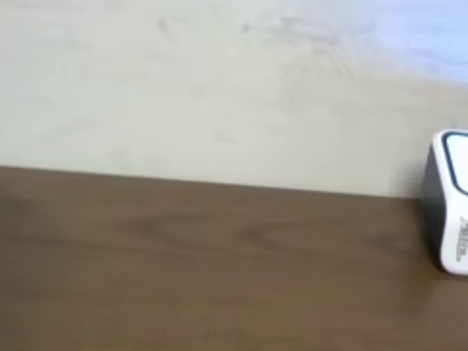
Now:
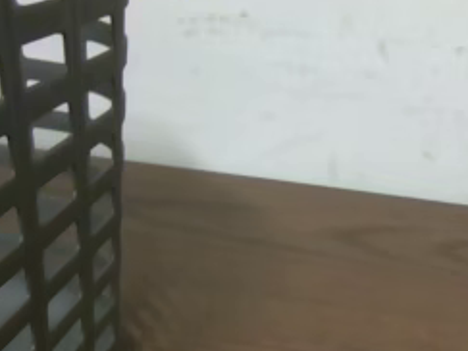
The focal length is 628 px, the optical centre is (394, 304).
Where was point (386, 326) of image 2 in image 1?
[186, 318]
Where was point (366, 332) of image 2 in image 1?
[165, 327]
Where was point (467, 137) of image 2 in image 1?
[263, 118]
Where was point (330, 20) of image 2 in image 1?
out of view
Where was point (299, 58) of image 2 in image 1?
[68, 35]
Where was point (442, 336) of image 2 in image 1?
[246, 323]
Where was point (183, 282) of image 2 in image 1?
out of view
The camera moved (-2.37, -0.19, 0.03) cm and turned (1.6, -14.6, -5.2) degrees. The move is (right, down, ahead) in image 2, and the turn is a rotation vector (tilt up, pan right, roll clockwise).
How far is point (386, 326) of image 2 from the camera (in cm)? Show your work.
In image 1: (186, 318)
Lens distortion: small
Corrected for the turn = (186, 318) rotated by (-1.6, 14.6, 5.2) degrees = (352, 324)
Shift in x = 352 - 386 = -34 px
Pixels from centre = 352 - 394 = -42 px
Depth = (focal length · move right - pixels from centre · move ahead) / shift = (628 · (-2.37) - (-42) · 0.03) / (-34) = (-1488.36 - (-1.26)) / (-34) = -1487.1 / (-34) = 43.7 cm
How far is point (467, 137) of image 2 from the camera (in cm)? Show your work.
In image 1: (263, 118)
Lens distortion: small
Corrected for the turn = (263, 118) rotated by (-1.6, 14.6, 5.2) degrees = (441, 136)
Shift in x = 441 - 467 = -26 px
Pixels from centre = 441 - 394 = 47 px
Depth = (focal length · move right - pixels from centre · move ahead) / shift = (628 · (-2.37) - 47 · 0.03) / (-26) = (-1488.36 - 1.41) / (-26) = -1489.77 / (-26) = 57.3 cm
